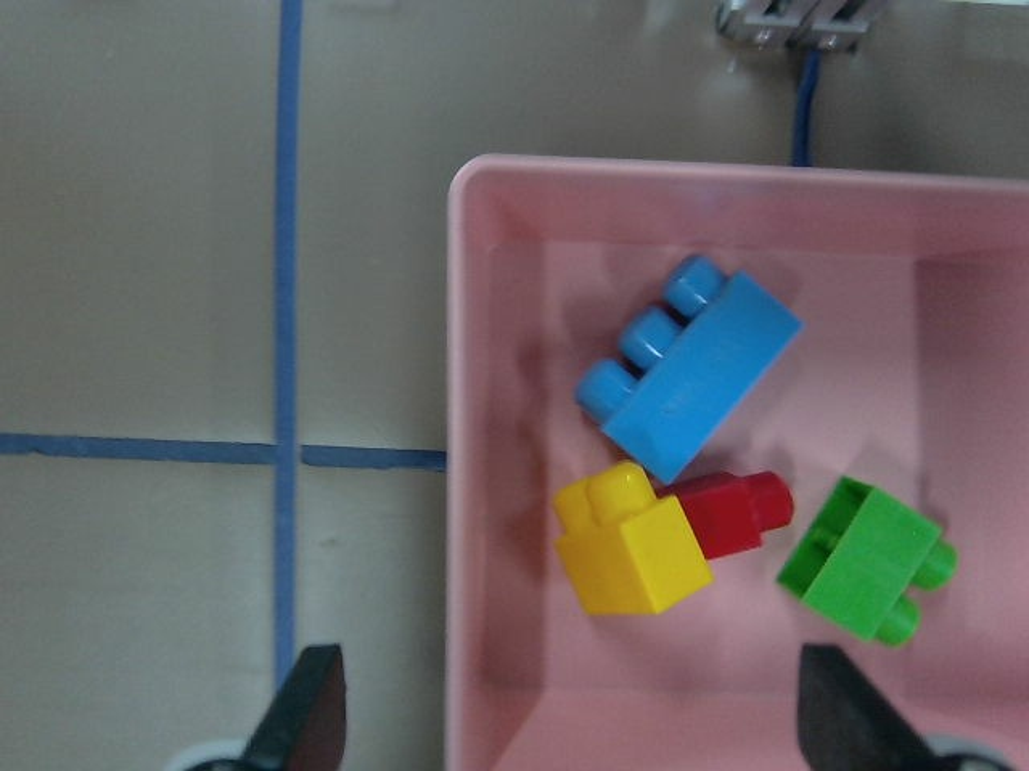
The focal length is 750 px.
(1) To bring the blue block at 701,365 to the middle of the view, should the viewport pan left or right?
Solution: Right.
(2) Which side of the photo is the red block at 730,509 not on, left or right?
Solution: Left.
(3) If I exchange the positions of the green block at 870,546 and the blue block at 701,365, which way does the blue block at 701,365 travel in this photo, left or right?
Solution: Right.
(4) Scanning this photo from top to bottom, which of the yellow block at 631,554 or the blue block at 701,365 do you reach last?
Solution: The yellow block.
